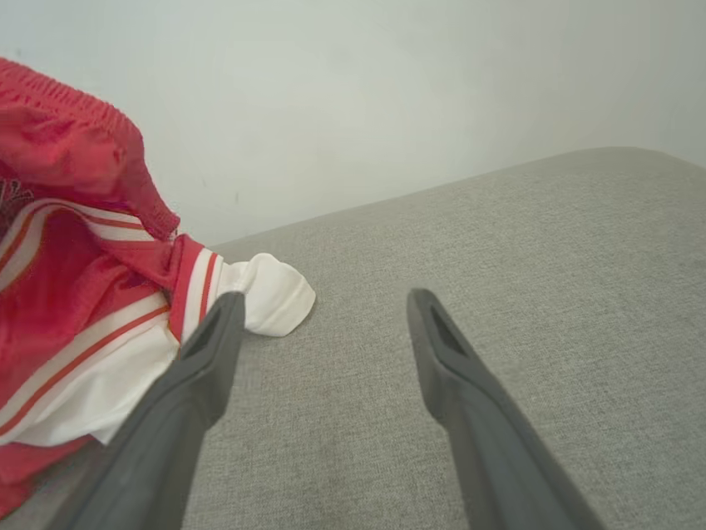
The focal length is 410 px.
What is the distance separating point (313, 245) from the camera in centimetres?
37.1

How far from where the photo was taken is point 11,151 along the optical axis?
163 mm

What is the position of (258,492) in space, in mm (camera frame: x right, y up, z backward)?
(-44, -105, -179)

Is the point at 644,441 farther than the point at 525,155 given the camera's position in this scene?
No

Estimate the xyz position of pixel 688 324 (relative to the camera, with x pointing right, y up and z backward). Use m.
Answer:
(0.173, -0.030, -0.208)

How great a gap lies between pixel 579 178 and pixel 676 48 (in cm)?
32.9

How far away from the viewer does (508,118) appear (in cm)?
57.0

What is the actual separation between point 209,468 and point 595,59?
0.637m

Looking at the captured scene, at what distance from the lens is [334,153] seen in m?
0.574

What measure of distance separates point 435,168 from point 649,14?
1.043ft

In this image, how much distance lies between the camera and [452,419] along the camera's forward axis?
0.257ft

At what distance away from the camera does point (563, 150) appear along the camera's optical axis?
59.3 centimetres

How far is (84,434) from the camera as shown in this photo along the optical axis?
18.5 centimetres

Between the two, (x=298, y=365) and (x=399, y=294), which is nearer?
(x=298, y=365)

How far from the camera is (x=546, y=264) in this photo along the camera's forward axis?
0.273 metres

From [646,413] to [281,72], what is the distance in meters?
0.514

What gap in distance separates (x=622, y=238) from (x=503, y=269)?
8.7 cm

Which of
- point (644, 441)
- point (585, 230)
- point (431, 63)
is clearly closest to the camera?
point (644, 441)

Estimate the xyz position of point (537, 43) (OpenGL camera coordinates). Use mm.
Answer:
(233, 279, -532)

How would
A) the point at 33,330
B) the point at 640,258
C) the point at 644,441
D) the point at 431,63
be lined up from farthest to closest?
the point at 431,63, the point at 640,258, the point at 33,330, the point at 644,441

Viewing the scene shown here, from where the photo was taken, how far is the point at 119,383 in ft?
0.655

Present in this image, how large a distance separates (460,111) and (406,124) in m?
0.073

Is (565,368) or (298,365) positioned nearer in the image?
(565,368)
